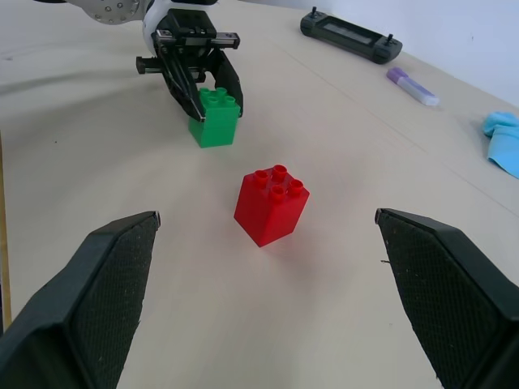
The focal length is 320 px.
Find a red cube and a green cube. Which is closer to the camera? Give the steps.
Red cube: at (272, 198), depth ~ 19.1 cm
Green cube: at (216, 131), depth ~ 27.3 cm
Comparison: 19.1 < 27.3
Answer: red cube
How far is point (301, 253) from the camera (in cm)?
21.4
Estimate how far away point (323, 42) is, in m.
0.654
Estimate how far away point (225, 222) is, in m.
0.219
